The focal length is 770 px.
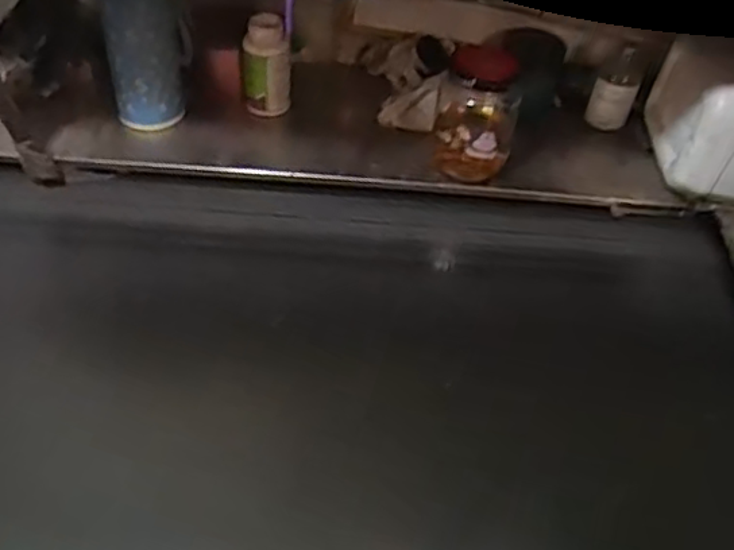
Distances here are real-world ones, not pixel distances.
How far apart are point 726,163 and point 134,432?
60.1cm

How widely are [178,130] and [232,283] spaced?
9.50 inches

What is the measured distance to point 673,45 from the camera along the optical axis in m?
0.841

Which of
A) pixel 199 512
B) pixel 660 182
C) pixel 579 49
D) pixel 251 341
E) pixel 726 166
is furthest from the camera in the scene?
pixel 579 49

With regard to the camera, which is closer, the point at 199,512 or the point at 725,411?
the point at 199,512

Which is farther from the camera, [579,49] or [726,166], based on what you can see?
[579,49]

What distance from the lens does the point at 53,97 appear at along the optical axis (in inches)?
33.77

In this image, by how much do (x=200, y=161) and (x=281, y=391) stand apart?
30.1 centimetres

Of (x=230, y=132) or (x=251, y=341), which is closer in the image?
(x=251, y=341)

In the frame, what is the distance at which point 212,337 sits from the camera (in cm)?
66.1

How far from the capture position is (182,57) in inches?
32.46

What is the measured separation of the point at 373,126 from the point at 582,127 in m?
0.247

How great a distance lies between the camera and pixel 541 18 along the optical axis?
0.864 metres

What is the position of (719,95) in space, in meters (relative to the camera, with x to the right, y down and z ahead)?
(0.336, -0.171, 0.732)

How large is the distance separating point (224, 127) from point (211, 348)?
1.015ft

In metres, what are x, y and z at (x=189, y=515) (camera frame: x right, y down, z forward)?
(-0.133, 0.180, 0.574)

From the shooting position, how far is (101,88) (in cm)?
86.5

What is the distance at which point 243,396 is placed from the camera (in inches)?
24.90

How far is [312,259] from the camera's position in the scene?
0.696 meters

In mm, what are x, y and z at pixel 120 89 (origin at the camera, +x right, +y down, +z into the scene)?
(-257, -194, 802)

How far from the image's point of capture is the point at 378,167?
0.807m

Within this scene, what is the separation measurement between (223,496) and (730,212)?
1.897 ft

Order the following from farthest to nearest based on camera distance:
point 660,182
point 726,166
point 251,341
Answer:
point 660,182 → point 726,166 → point 251,341
